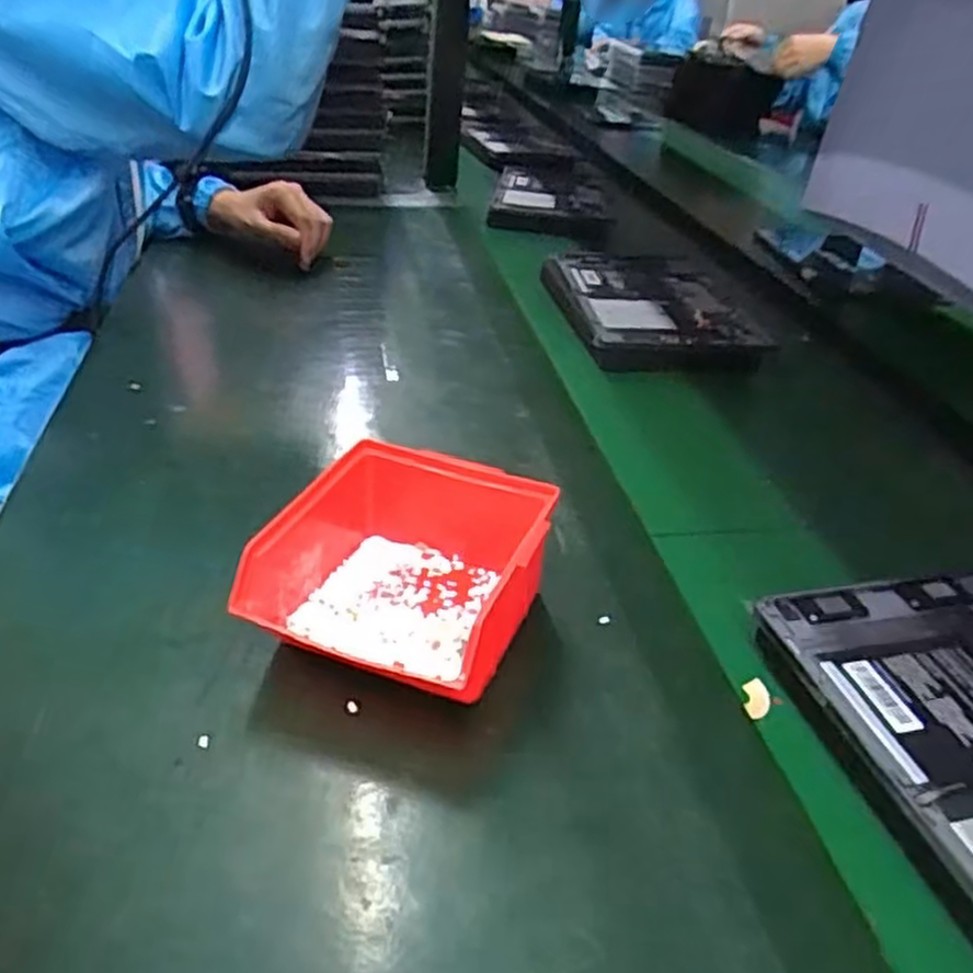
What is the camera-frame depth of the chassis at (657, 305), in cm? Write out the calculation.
Edges: (541, 267), (774, 346)
Physical span across the line of sight ≈ 25.5 cm
Span in the image = √((774 - 541)² + (346 - 267)²) = 246 px
Focal length ≈ 840 px
Distance from the camera = focal length × physical span / span in the image = 840 × 25.5 / 246 = 87.1 cm
